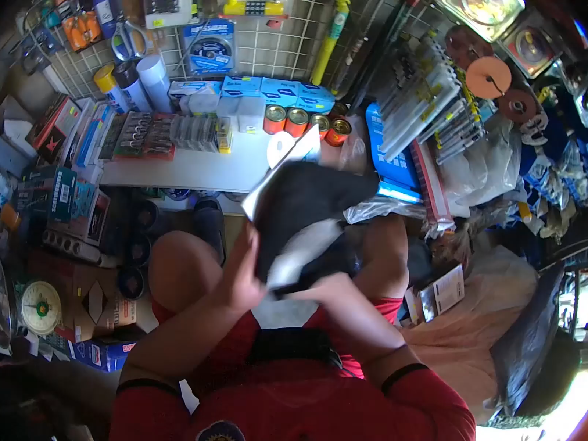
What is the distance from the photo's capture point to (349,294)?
31.6 cm

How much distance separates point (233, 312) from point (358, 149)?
1.623 feet

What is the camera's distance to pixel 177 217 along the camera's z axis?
0.737 meters

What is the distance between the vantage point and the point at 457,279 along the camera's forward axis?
1.991ft

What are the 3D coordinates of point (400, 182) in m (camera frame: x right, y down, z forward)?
(0.283, -0.102, 0.552)

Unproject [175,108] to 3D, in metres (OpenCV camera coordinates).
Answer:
(-0.317, -0.302, 0.497)

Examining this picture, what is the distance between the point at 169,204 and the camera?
75.0 centimetres

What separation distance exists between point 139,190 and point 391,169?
0.812 meters

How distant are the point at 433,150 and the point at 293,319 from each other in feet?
2.574

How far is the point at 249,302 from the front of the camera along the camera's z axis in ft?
0.805

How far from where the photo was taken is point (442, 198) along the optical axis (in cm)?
55.9

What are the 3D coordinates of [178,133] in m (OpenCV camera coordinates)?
(-0.279, -0.212, 0.470)

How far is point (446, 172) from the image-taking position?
55.5 cm

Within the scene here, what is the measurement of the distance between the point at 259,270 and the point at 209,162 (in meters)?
0.420

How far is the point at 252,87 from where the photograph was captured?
0.475 m

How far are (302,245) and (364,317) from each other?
19.9cm

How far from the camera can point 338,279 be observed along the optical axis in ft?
1.036
